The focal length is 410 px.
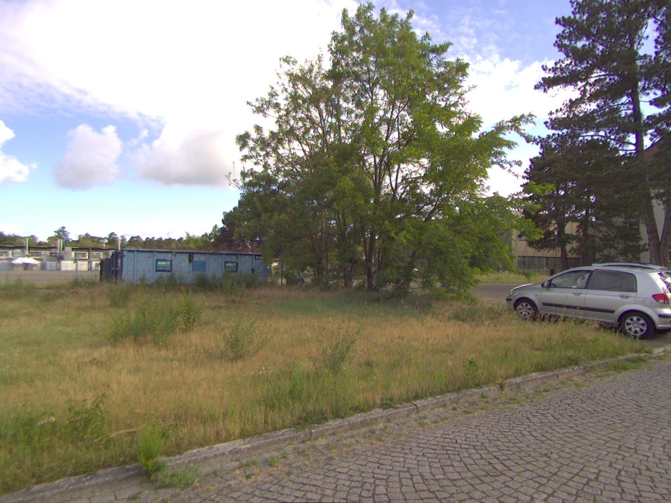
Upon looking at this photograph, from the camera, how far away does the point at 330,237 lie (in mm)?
15367

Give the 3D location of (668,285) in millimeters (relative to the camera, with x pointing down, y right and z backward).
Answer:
(760, 7732, -9979)

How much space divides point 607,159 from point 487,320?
2227 cm

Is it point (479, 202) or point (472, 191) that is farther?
point (472, 191)

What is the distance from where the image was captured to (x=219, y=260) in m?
18.5

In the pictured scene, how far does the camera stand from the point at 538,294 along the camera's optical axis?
10.9m

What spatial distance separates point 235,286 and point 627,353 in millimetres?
9980

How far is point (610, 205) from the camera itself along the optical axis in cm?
2380

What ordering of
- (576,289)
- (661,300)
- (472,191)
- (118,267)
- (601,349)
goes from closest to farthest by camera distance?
(601,349) → (661,300) → (576,289) → (472,191) → (118,267)

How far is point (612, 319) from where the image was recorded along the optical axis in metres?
9.69

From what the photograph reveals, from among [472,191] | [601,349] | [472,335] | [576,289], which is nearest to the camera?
[601,349]

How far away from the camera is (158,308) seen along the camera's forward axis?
776 centimetres

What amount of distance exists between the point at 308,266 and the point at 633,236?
163 feet

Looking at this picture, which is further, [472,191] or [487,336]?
[472,191]

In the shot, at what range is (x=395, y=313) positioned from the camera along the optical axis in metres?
10.8

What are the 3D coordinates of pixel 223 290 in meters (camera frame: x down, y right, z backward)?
(1.21, -3.65, -13.26)

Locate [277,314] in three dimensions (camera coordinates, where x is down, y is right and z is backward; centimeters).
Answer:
(155, -149, -1053)

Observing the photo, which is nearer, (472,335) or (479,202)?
(472,335)

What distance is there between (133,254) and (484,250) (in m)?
13.2

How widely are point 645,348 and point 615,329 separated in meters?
1.87

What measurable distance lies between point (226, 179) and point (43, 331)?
1234 centimetres

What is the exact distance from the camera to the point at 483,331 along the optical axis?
8.66m

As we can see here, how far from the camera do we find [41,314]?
10.1 m
